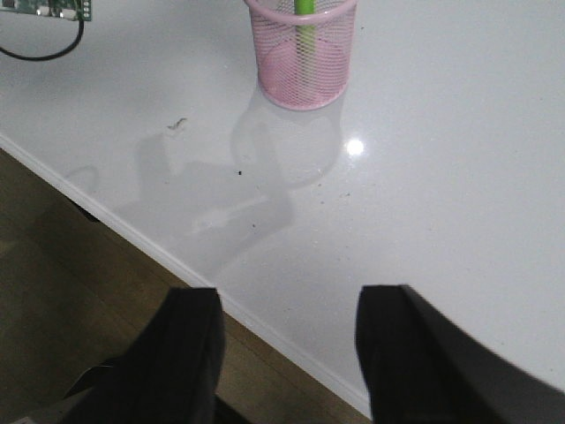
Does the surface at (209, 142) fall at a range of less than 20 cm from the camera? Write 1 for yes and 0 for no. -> 0
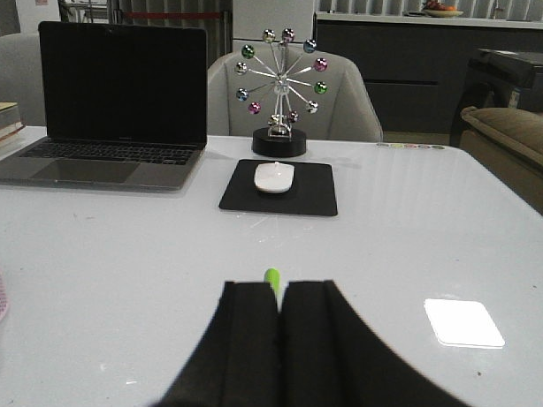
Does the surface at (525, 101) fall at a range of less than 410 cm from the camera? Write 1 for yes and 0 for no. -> 1
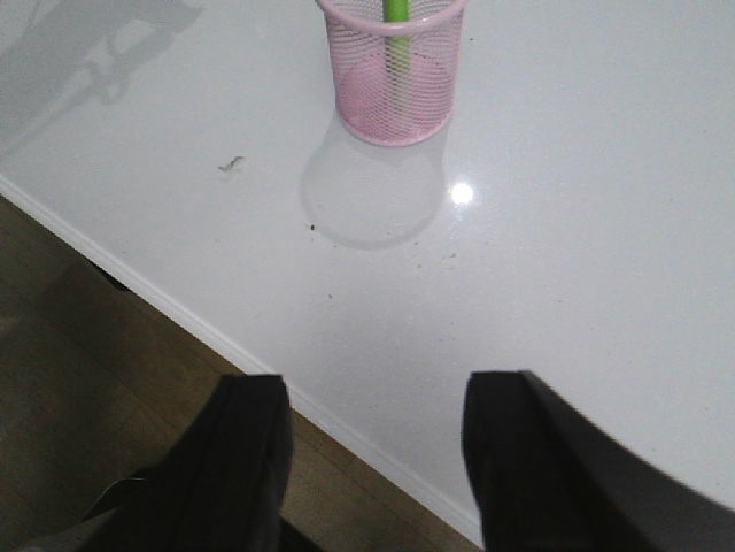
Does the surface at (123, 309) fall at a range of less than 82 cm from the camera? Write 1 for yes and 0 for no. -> 0
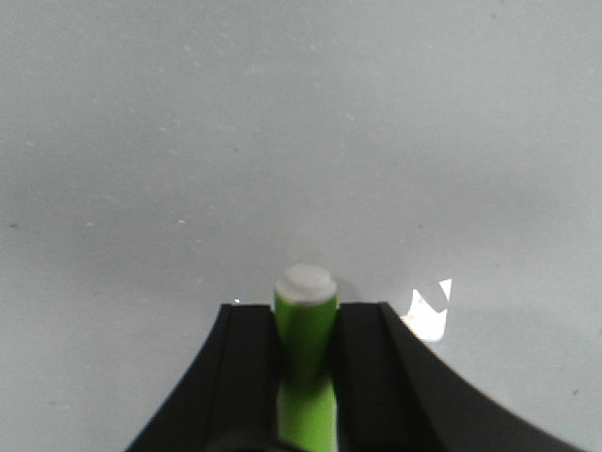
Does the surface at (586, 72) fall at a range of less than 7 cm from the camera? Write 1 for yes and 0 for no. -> 0
